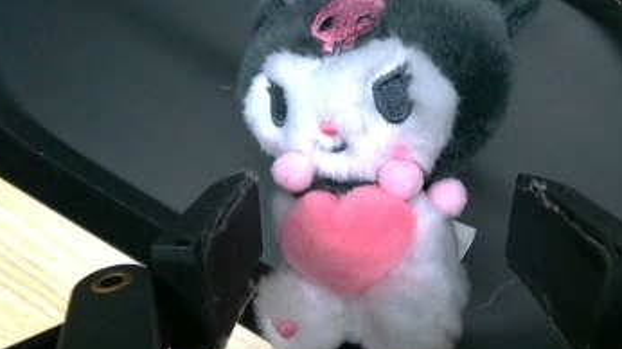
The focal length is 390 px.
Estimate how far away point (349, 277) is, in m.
0.09
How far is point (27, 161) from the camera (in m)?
0.14
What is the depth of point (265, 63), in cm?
10.0
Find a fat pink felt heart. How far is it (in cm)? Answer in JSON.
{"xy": [347, 232], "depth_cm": 8.7}
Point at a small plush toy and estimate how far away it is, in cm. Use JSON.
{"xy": [374, 80], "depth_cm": 8.9}
